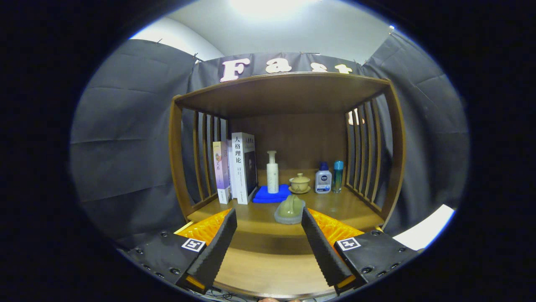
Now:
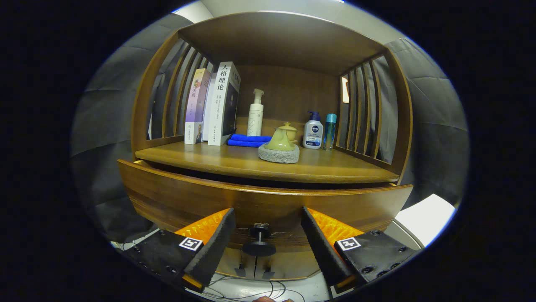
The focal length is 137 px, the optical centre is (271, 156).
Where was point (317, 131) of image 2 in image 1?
[326, 180]
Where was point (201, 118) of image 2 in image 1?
[229, 182]
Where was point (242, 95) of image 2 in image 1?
[258, 152]
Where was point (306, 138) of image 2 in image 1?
[317, 186]
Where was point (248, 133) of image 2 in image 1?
[269, 189]
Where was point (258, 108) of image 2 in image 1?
[274, 167]
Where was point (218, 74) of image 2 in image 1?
[233, 146]
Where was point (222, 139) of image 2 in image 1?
[248, 198]
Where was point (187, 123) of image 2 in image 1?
[219, 189]
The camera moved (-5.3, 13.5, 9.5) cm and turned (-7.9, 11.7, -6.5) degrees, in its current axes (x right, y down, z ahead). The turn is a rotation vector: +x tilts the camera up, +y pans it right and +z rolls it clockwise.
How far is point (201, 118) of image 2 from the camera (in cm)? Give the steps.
In image 1: (229, 182)
Lens distortion: too large to triangulate
Estimated depth ≈ 31.8 cm
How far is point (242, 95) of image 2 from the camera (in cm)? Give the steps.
In image 1: (258, 152)
Lens distortion: too large to triangulate
Estimated depth ≈ 46.9 cm
